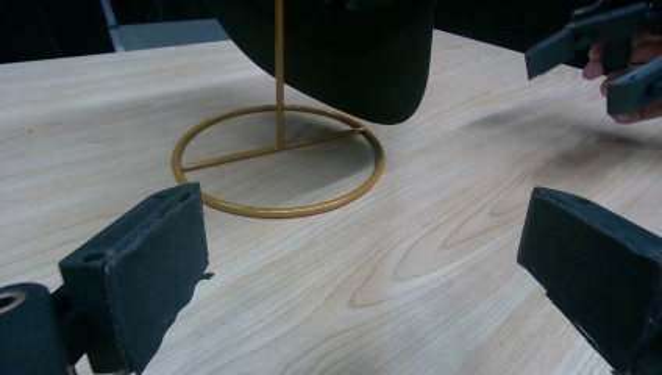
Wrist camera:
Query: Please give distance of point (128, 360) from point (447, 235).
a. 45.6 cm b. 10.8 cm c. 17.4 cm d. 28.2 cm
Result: c.
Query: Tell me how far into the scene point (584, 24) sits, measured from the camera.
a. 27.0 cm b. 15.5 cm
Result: a.
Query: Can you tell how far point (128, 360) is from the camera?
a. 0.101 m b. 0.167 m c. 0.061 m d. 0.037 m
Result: c.
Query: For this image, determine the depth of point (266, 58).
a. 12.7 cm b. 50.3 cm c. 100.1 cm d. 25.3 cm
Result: d.
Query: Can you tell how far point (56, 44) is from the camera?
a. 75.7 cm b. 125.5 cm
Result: b.
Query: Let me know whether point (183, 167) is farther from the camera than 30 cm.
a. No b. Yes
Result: a.
